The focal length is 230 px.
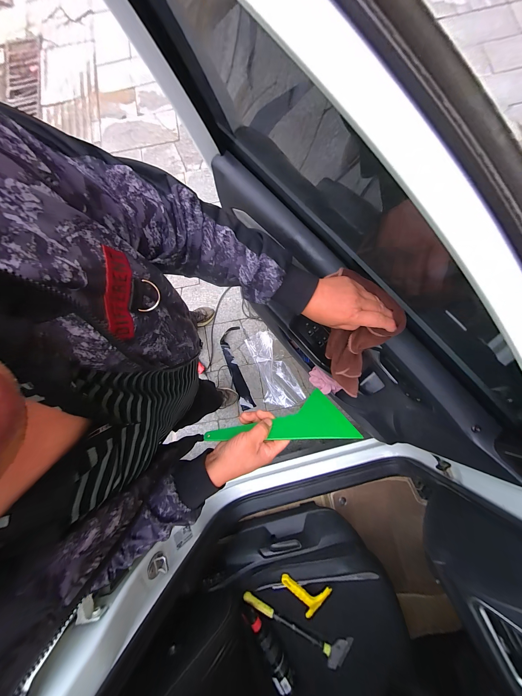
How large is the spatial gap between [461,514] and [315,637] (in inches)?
25.33

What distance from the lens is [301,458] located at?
3.757 ft

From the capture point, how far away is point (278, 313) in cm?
74.4

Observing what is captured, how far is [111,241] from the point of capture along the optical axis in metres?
0.223

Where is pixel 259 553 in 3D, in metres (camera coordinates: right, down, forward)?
(-0.004, 0.744, 0.846)

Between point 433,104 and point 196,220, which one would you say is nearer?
point 433,104

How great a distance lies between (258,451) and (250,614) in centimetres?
83.3

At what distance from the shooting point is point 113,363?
21.3 cm

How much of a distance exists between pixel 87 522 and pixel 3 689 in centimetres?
9.1

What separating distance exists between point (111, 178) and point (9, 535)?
302 millimetres

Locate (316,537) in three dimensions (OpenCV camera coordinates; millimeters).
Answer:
(206, 701, 866)

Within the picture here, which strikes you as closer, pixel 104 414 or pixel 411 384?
pixel 104 414

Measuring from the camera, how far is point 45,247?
174 millimetres

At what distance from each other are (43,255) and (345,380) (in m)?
0.548

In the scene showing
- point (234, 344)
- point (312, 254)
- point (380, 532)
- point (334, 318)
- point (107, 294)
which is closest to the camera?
point (107, 294)

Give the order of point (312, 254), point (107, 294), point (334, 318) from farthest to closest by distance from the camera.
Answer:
1. point (312, 254)
2. point (334, 318)
3. point (107, 294)

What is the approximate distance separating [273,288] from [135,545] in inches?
17.95

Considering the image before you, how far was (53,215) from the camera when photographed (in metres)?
0.176

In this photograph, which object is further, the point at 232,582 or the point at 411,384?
the point at 232,582

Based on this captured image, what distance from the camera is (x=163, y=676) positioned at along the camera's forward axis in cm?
50.5

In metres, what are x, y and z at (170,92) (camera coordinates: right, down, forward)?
(-0.146, -0.415, 0.380)

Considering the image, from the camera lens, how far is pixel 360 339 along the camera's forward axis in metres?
0.448

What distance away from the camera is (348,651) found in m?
0.720
